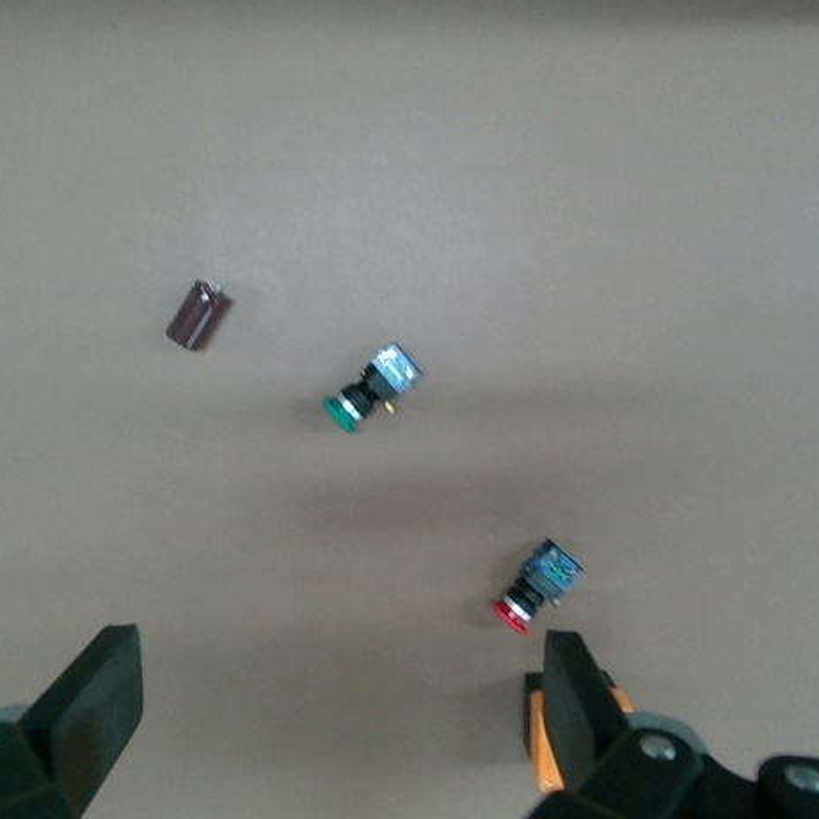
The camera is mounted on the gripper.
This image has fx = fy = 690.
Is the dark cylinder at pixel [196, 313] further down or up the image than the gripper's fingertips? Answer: In the image, the dark cylinder at pixel [196, 313] appears further up.
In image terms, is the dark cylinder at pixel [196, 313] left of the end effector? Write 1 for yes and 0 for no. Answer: 1
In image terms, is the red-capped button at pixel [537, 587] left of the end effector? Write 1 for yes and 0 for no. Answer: 0
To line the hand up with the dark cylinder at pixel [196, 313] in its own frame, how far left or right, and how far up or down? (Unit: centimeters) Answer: The alignment correction needed for the dark cylinder at pixel [196, 313] in the gripper's frame is 14.2 cm to the left and 8.0 cm up.
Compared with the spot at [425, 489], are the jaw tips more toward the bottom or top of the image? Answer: The jaw tips are closer to the bottom edge than the spot at [425, 489].
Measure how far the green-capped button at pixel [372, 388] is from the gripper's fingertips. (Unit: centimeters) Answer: Around 39.8 cm to the green-capped button at pixel [372, 388].
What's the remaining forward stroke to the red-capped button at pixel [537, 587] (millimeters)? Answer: The red-capped button at pixel [537, 587] is 399 mm ahead.
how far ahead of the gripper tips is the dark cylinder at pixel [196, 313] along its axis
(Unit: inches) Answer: Estimated 15.5 in.
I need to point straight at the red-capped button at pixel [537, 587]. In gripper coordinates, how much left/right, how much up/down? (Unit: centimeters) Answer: The in-plane displacement from the gripper axis to the red-capped button at pixel [537, 587] amounts to 13.6 cm to the right and 14.9 cm down.
